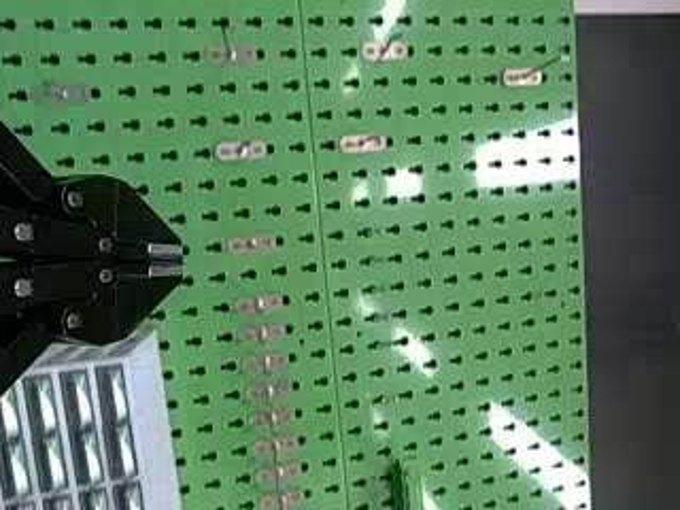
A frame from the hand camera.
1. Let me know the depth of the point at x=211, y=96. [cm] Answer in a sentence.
The z-distance from the camera to the point at x=211, y=96 is 72.3 cm.
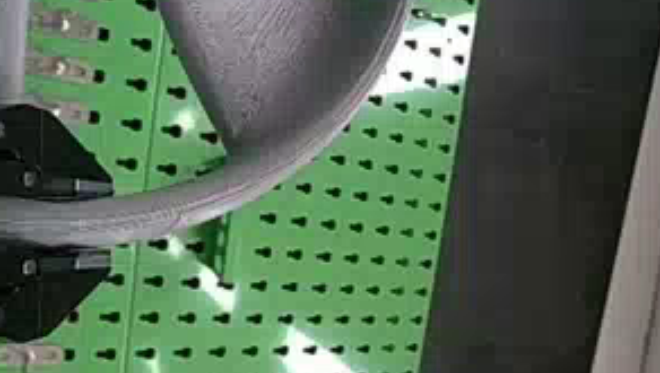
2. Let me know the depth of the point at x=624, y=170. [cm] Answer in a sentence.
The z-distance from the camera to the point at x=624, y=170 is 117.3 cm.
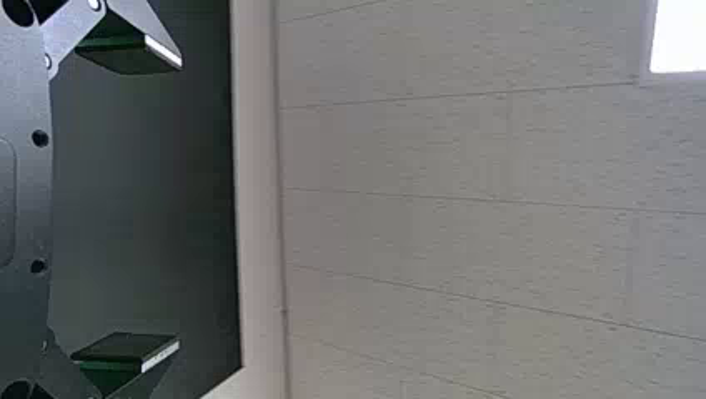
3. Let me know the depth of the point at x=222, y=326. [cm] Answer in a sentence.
The z-distance from the camera to the point at x=222, y=326 is 112.5 cm.
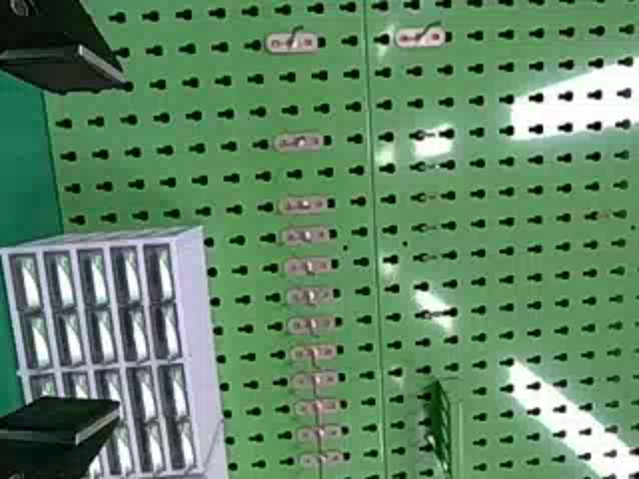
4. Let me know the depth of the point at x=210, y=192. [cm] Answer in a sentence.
The z-distance from the camera to the point at x=210, y=192 is 68.3 cm.
